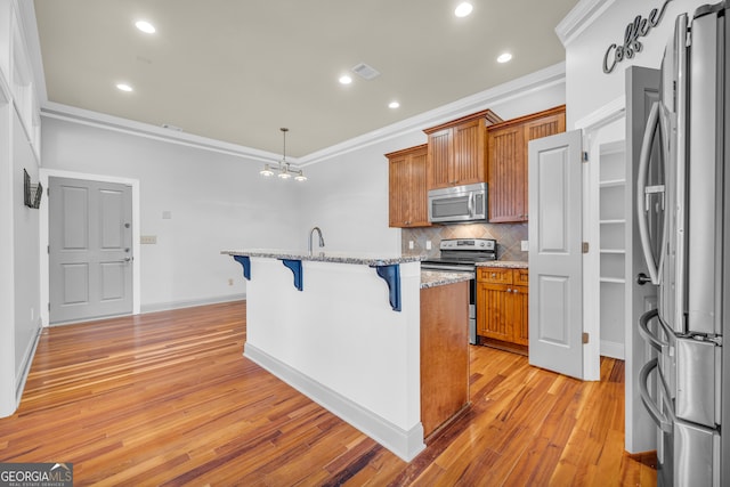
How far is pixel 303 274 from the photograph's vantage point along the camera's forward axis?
7.88 feet

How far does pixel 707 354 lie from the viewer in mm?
1068

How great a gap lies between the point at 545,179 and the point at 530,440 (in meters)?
2.04

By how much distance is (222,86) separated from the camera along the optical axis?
3.79m

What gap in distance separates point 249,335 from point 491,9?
3.62m

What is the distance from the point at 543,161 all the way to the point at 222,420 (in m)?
3.20

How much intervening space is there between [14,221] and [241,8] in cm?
234

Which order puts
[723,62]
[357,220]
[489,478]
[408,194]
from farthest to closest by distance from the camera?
[357,220], [408,194], [489,478], [723,62]

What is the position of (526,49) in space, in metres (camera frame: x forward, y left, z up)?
(3.10, -1.59, 1.91)

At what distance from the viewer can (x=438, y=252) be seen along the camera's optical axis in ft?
15.0

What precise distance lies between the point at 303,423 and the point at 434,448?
815 millimetres

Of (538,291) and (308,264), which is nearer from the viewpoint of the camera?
(308,264)

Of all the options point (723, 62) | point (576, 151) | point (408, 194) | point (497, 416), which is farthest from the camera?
point (408, 194)

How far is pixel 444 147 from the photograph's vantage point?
4.06 meters

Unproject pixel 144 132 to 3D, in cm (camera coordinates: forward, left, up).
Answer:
(510, 359, 180)

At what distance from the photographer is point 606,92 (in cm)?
233

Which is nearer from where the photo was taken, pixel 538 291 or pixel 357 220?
pixel 538 291

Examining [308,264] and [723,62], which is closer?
[723,62]

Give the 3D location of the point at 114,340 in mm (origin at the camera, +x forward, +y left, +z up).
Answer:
(3729, 2972, -1151)

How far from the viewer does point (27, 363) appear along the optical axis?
2924mm

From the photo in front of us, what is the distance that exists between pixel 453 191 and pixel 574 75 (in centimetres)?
162

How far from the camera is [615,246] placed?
3.06 m

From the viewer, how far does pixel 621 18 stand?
7.17 ft
